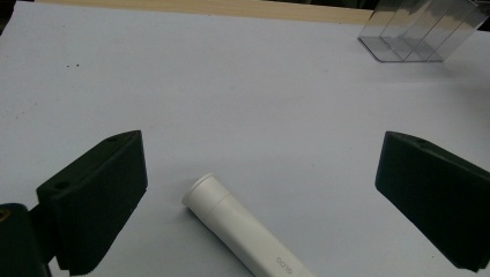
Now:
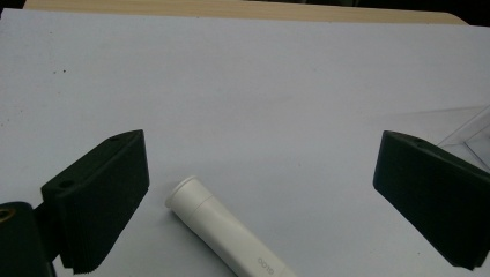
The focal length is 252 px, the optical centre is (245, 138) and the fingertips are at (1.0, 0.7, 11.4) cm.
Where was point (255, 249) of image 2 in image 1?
[273, 248]
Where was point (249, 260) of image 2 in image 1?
[267, 259]
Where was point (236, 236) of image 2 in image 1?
[254, 234]
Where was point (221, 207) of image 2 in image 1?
[239, 205]
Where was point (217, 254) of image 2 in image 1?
[234, 253]
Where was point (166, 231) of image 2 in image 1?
[182, 228]
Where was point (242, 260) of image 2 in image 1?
[260, 259]
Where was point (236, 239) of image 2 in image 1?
[254, 238]
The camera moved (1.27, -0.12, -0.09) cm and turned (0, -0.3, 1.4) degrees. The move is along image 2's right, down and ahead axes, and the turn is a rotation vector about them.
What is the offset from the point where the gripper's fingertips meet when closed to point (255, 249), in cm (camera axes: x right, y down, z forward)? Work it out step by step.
Match in image 1: (273, 248)
Lens distortion: small
Without the rotation = (273, 248) rotated by (0, 0.3, -1.4) degrees = (277, 247)
Parallax in x = 277 - 255 = 22 px
Pixels from centre = 277 - 245 = 32 px
Depth = (focal length * move right - pixels from centre * move ahead) / parallax = (252 * 1.27 - 32 * (-0.09)) / 22 = (320.04 - (-2.88)) / 22 = 322.92 / 22 = 14.7 cm
Right of the camera = (x - centre x) * depth / focal length = (255 - 245) * 14.7 / 252 = 0.6 cm
Down from the camera = (y - centre y) * depth / focal length = (249 - 138) * 14.7 / 252 = 6.5 cm
From the fingertips = (right, down, depth) - fingertips = (0.6, 6.5, 14.7) - (1.0, 0.7, 11.4) = (-0.4, 5.8, 3.3) cm
If I closed now, would that point be between the fingertips? no
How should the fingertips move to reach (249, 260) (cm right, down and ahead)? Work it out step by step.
Match in image 1: (267, 259)
Lens distortion: small
Without the rotation = (267, 259) rotated by (0, 0.3, -1.4) degrees = (271, 258)
Parallax in x = 271 - 249 = 22 px
Pixels from centre = 271 - 245 = 26 px
Depth = (focal length * move right - pixels from centre * move ahead) / parallax = (252 * 1.27 - 26 * (-0.09)) / 22 = (320.04 - (-2.34)) / 22 = 322.38 / 22 = 14.7 cm
Right of the camera = (x - centre x) * depth / focal length = (249 - 245) * 14.7 / 252 = 0.2 cm
Down from the camera = (y - centre y) * depth / focal length = (260 - 138) * 14.7 / 252 = 7.1 cm
From the fingertips = (right, down, depth) - fingertips = (0.2, 7.1, 14.7) - (1.0, 0.7, 11.4) = (-0.8, 6.4, 3.3) cm
If I closed now, would that point be between the fingertips? no
